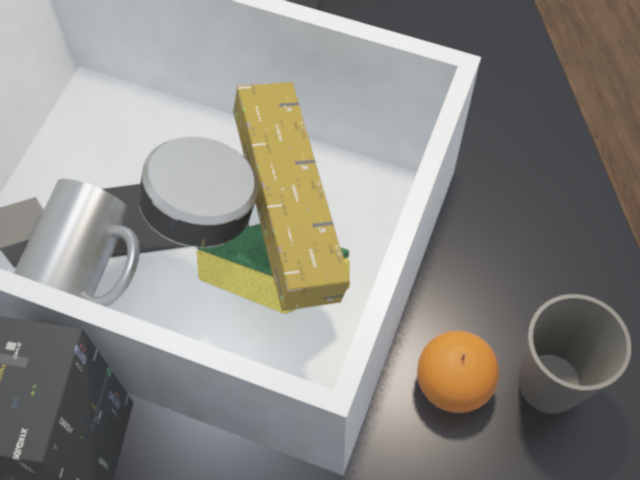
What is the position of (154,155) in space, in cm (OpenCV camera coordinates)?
(-12.0, -6.1, 64.5)

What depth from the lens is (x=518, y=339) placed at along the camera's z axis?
0.760 m

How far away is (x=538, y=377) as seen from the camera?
2.177ft

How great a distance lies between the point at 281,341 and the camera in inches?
29.85

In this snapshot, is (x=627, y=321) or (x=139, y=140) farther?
(x=139, y=140)

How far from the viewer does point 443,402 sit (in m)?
0.697

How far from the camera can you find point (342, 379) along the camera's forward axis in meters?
0.569

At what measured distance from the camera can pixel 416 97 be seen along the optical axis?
73.4cm

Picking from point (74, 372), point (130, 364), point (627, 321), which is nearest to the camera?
point (74, 372)

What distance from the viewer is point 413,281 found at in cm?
77.9

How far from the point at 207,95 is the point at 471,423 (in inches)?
15.32

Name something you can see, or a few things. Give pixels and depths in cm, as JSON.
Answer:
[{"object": "box", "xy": [290, 197], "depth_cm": 64.8}, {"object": "can", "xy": [197, 191], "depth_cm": 63.4}]

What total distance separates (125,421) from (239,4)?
34.8 cm

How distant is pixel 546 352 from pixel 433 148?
0.216 metres

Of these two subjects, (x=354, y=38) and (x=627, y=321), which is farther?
(x=627, y=321)

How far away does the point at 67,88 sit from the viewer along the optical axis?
0.880m

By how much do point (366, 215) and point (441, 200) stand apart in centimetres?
7.0

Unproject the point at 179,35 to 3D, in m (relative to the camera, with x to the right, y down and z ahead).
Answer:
(-0.123, -0.179, 0.782)
